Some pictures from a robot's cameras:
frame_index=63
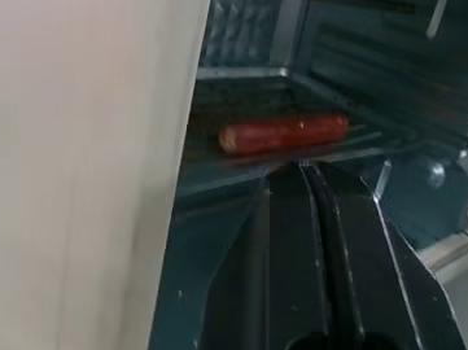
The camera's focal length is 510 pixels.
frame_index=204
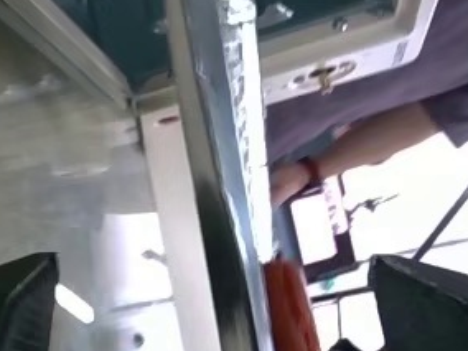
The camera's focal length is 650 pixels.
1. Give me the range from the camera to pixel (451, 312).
roughly 7.9 cm
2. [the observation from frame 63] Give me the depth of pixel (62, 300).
roughly 13.3 cm
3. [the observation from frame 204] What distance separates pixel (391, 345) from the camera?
roughly 9.6 cm
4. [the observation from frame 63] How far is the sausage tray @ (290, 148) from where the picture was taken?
roughly 31.6 cm
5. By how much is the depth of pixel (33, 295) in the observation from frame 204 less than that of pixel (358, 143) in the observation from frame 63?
28.0 cm
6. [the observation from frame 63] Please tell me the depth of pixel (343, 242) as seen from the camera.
roughly 6.7 cm
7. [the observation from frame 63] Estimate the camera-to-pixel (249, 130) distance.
roughly 30.2 cm
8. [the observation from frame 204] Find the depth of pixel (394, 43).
roughly 36.9 cm
